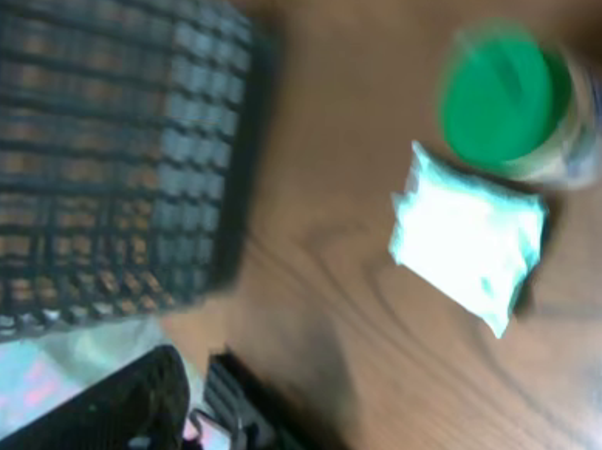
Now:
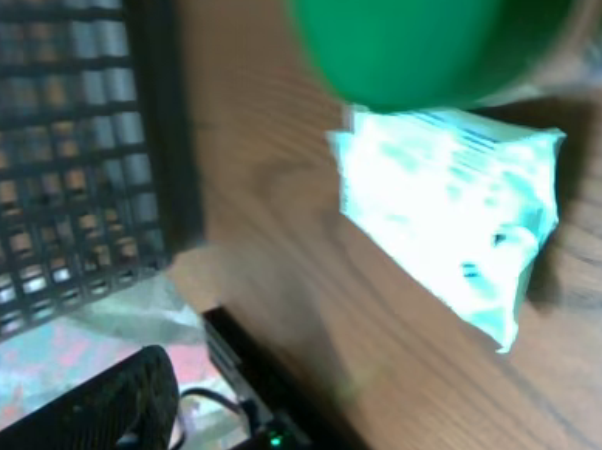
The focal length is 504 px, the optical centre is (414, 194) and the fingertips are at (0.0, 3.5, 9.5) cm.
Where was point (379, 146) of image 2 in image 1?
[432, 201]
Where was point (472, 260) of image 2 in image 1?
[486, 276]
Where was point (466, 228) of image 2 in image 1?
[487, 252]
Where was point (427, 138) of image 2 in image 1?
[466, 195]
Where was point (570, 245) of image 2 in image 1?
[544, 278]
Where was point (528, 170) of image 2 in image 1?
[526, 219]
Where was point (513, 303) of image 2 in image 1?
[506, 310]
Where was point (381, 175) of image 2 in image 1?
[432, 217]
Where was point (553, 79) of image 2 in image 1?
[551, 173]
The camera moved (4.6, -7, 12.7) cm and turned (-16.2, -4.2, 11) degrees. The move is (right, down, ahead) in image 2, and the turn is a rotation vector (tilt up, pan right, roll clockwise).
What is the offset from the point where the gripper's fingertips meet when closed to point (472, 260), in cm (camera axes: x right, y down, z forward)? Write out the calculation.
Same point in image 1: (486, 276)
Lens distortion: small
Without the rotation = (486, 276) rotated by (16.2, 4.2, -11) degrees = (525, 114)
Shift in y = 114 - 260 = -146 px
Pixels from centre = 114 - 194 = -80 px
Depth = (focal length · move down - pixels from centre · move ahead) / shift = (504 · (-7) - (-80) · 12.7) / (-146) = (-3528 - (-1016)) / (-146) = -2512 / (-146) = 17.2 cm
Right of the camera = (x - centre x) · depth / focal length = (472 - 414) · 17.2 / 504 = 2.0 cm
Down from the camera = (y - centre y) · depth / focal length = (260 - 194) · 17.2 / 504 = 2.3 cm
From the fingertips = (right, down, depth) - fingertips = (2.0, 2.3, 17.2) - (0.0, 3.5, 9.5) = (2.0, -1.2, 7.7) cm
Between the fingers? no
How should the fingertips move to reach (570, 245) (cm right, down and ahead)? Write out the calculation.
Same point in image 1: (544, 278)
Lens distortion: small
Without the rotation = (544, 278) rotated by (16.2, 4.2, -11) degrees = (584, 105)
Shift in y = 105 - 245 = -140 px
Pixels from centre = 105 - 194 = -89 px
Depth = (focal length · move down - pixels from centre · move ahead) / shift = (504 · (-7) - (-89) · 12.7) / (-140) = (-3528 - (-1130.3)) / (-140) = -2397.7 / (-140) = 17.1 cm
Right of the camera = (x - centre x) · depth / focal length = (570 - 414) · 17.1 / 504 = 5.3 cm
Down from the camera = (y - centre y) · depth / focal length = (245 - 194) · 17.1 / 504 = 1.7 cm
From the fingertips = (right, down, depth) - fingertips = (5.3, 1.7, 17.1) - (0.0, 3.5, 9.5) = (5.3, -1.8, 7.6) cm
Between the fingers? no
